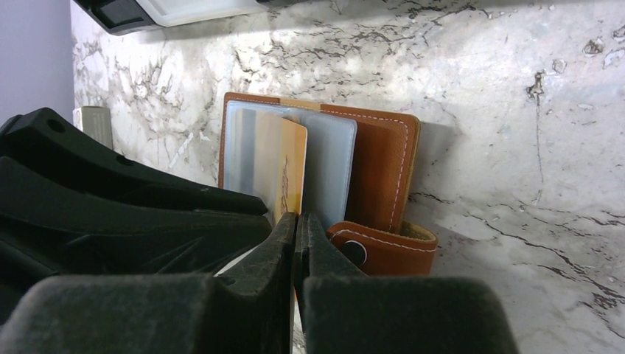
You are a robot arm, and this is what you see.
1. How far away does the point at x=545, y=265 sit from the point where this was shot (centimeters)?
Roughly 10.9 cm.
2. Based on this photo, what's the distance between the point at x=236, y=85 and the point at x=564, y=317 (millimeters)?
Somewhere around 214 mm.
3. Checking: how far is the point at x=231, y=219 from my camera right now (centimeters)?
16.7 cm or so.
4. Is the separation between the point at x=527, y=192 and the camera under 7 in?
Yep
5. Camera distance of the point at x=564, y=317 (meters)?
I'd say 0.107 m.
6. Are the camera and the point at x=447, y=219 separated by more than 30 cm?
Nope
